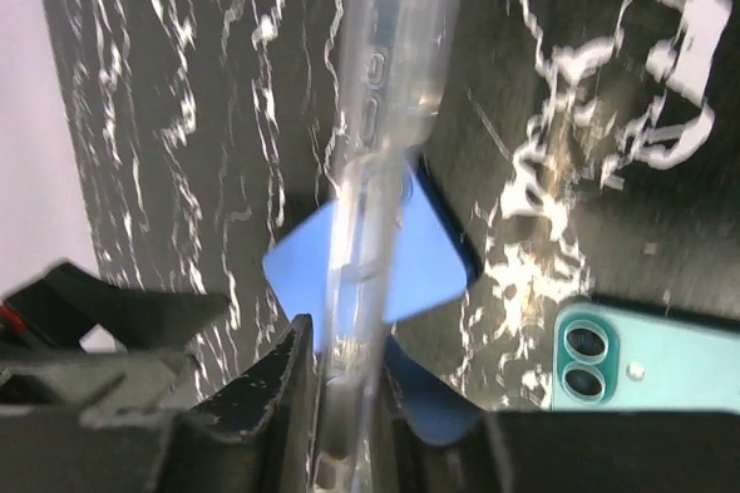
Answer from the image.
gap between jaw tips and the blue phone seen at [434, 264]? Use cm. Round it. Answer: 9 centimetres
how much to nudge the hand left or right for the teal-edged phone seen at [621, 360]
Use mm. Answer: right by 102 millimetres
